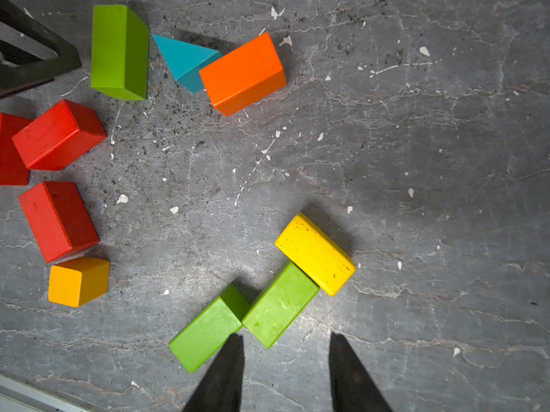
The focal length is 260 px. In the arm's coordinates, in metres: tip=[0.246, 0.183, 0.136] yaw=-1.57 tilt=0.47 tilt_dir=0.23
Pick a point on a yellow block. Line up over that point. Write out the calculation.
Yellow block: at (306, 245)
Going straight down, the gripper lands at: (307, 270)
Error right in the image ≈ -0.001 m
Error up in the image ≈ 0.018 m
Image right, in the arm's axes = (cos(yaw), sin(yaw)) = (cos(-1.57), sin(-1.57)) = (0.001, -1.000)
Image up, in the arm's axes = (-sin(yaw), cos(yaw)) = (1.000, 0.001)
Move = error right * image right + error up * image up = -0.001 * (0.001, -1.000) + 0.018 * (1.000, 0.001) = (0.018, 0.001) m
New position = tip + move = (0.246, 0.183) + (0.018, 0.001) = (0.264, 0.184) m
Distance to move = sqrt(0.018^2 + 0.001^2) = 0.018 m
Lined up before the move (within 0.02 m)? 0.018 < 0.02, so yes
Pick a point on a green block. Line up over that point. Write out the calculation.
Green block: at (120, 37)
Going straight down, the gripper lands at: (307, 270)
Error right in the image ≈ -0.147 m
Error up in the image ≈ 0.167 m
Image right, in the arm's axes = (cos(yaw), sin(yaw)) = (cos(-1.57), sin(-1.57)) = (0.001, -1.000)
Image up, in the arm's axes = (-sin(yaw), cos(yaw)) = (1.000, 0.001)
Move = error right * image right + error up * image up = -0.147 * (0.001, -1.000) + 0.167 * (1.000, 0.001) = (0.167, 0.147) m
New position = tip + move = (0.246, 0.183) + (0.167, 0.147) = (0.413, 0.330) m
Distance to move = sqrt(0.167^2 + 0.147^2) = 0.222 m
Lined up before the move (within 0.02 m)? 0.222 >= 0.02, so no
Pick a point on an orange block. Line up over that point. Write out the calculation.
Orange block: at (245, 75)
Going straight down, the gripper lands at: (307, 270)
Error right in the image ≈ -0.047 m
Error up in the image ≈ 0.136 m
Image right, in the arm's axes = (cos(yaw), sin(yaw)) = (cos(-1.57), sin(-1.57)) = (0.001, -1.000)
Image up, in the arm's axes = (-sin(yaw), cos(yaw)) = (1.000, 0.001)
Move = error right * image right + error up * image up = -0.047 * (0.001, -1.000) + 0.136 * (1.000, 0.001) = (0.136, 0.047) m
New position = tip + move = (0.246, 0.183) + (0.136, 0.047) = (0.382, 0.230) m
Distance to move = sqrt(0.136^2 + 0.047^2) = 0.144 m
Lined up before the move (within 0.02 m)? 0.144 >= 0.02, so no
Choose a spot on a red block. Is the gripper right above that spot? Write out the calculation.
Red block: at (59, 137)
Going straight down, the gripper lands at: (307, 270)
Error right in the image ≈ -0.205 m
Error up in the image ≈ 0.096 m
Image right, in the arm's axes = (cos(yaw), sin(yaw)) = (cos(-1.57), sin(-1.57)) = (0.001, -1.000)
Image up, in the arm's axes = (-sin(yaw), cos(yaw)) = (1.000, 0.001)
Move = error right * image right + error up * image up = -0.205 * (0.001, -1.000) + 0.096 * (1.000, 0.001) = (0.096, 0.205) m
New position = tip + move = (0.246, 0.183) + (0.096, 0.205) = (0.342, 0.388) m
Distance to move = sqrt(0.096^2 + 0.205^2) = 0.226 m
Lined up (within 0.02 m)? 0.226 >= 0.02, so no
